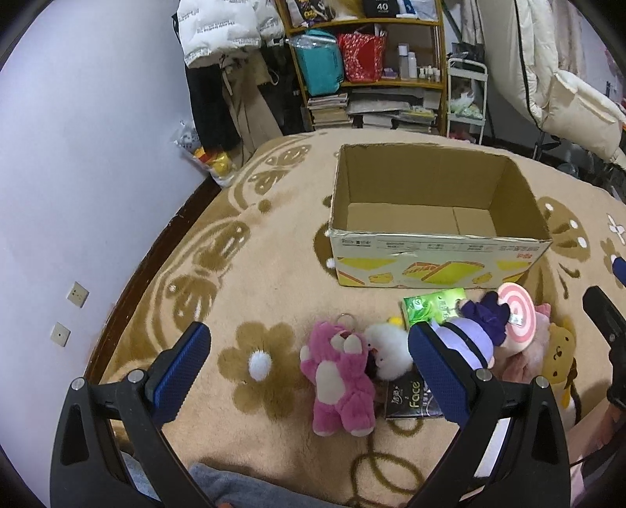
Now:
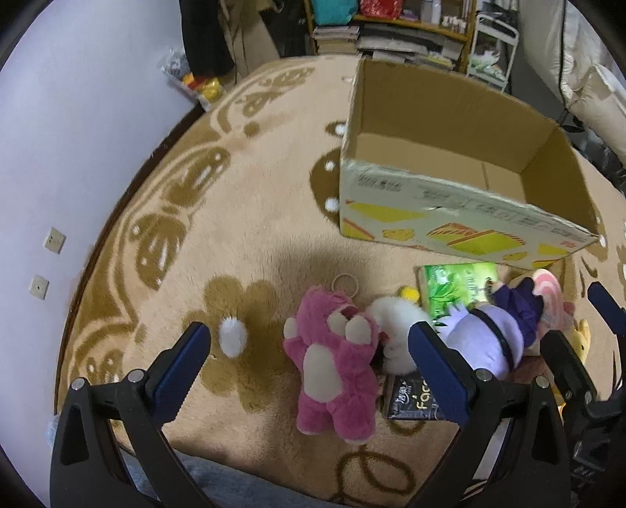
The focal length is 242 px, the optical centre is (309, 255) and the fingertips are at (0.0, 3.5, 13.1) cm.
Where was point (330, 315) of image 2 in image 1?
[332, 338]
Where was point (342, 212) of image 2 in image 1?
[337, 267]
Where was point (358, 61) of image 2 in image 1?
[341, 144]
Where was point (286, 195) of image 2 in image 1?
[296, 258]
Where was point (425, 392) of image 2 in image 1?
[415, 394]
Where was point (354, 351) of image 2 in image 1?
[351, 359]
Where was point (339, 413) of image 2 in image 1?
[344, 410]
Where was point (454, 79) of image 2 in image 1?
[415, 147]
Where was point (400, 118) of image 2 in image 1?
[379, 187]
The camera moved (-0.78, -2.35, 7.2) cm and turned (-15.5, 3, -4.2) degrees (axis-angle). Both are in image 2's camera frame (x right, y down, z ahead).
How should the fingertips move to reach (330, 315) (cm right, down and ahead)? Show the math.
Same point in image 1: (332, 338)
Lens distortion: too large to triangulate
Estimated depth ≈ 16.2 cm
Right of the camera = (x - centre x) × depth / focal length = (330 - 309) × 16.2 / 242 = 1.4 cm
Down from the camera = (y - centre y) × depth / focal length = (315 - 255) × 16.2 / 242 = 4.0 cm
From the fingertips = (right, down, depth) - fingertips = (1.4, 4.0, 16.2) - (0.0, 3.5, 13.1) = (1.4, 0.5, 3.1) cm
Would the fingertips close on that exact spot? no
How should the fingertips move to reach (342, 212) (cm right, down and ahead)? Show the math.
Same point in image 1: (337, 267)
Lens distortion: small
Corrected for the turn = (337, 267) rotated by (15.5, -3, 4.2) degrees = (326, 202)
Parallax in x = 326 - 342 = -16 px
Pixels from centre = 326 - 309 = 17 px
Depth = (focal length × move right - pixels from centre × move ahead) / parallax = (242 × (-0.78) - 17 × 7.2) / (-16) = (-188.76 - 122.4) / (-16) = -311.16 / (-16) = 19.4 cm
Right of the camera = (x - centre x) × depth / focal length = (342 - 309) × 19.4 / 242 = 2.6 cm
Down from the camera = (y - centre y) × depth / focal length = (212 - 255) × 19.4 / 242 = -3.4 cm
From the fingertips = (right, down, depth) - fingertips = (2.6, -3.4, 19.4) - (0.0, 3.5, 13.1) = (2.6, -6.9, 6.3) cm
Would the fingertips close on that exact spot? no
